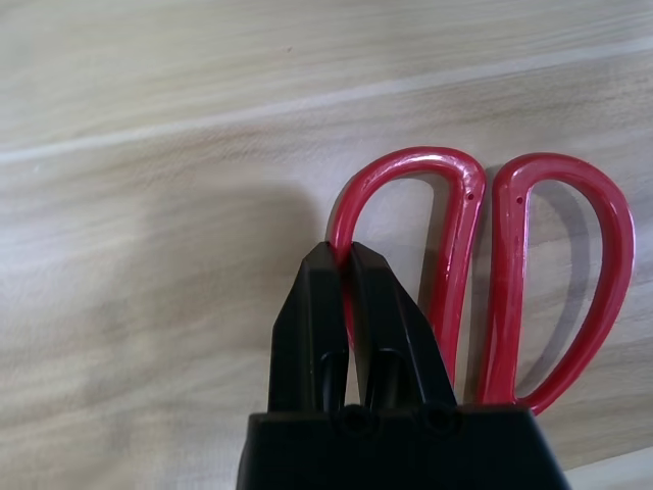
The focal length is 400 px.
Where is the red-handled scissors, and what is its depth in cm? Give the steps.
Position in the image: (520, 174)
Edge pixels: (550, 403), (568, 156)
Size in the image = sqrt((568 - 550)**2 + (403 - 156)**2) = 248 px
Physical size ~ 9.1 cm
Depth = focal length * physical size / size in the image = 400 * 9.1 / 248 = 14.7 cm
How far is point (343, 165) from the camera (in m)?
0.148
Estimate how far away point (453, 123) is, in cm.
15.0
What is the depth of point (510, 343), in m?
0.146
